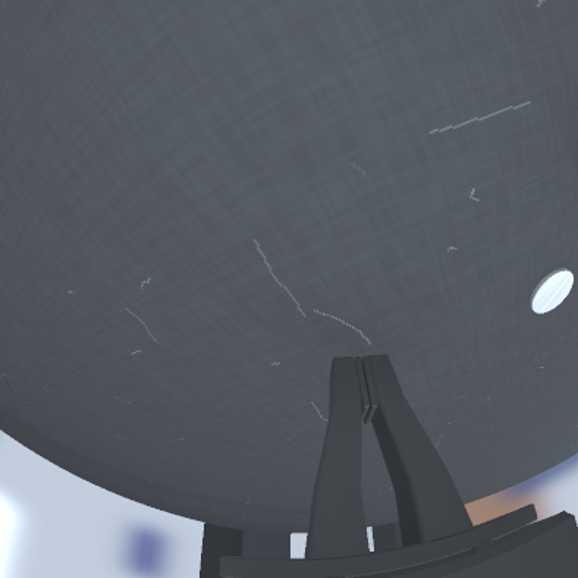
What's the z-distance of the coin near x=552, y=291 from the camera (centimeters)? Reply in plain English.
9.7 centimeters, roughly.
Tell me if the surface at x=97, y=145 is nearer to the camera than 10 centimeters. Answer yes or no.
yes
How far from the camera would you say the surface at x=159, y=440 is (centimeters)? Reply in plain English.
Roughly 20.6 centimeters from the viewpoint.
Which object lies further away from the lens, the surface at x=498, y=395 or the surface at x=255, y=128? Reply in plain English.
It's the surface at x=498, y=395.
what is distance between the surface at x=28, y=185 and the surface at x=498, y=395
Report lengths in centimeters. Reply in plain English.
Somewhere around 25.7 centimeters.
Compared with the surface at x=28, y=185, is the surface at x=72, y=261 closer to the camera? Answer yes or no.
no
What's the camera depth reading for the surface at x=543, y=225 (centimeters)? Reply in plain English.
Maybe 7.9 centimeters.
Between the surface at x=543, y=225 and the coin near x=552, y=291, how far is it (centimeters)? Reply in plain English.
3.7 centimeters or so.
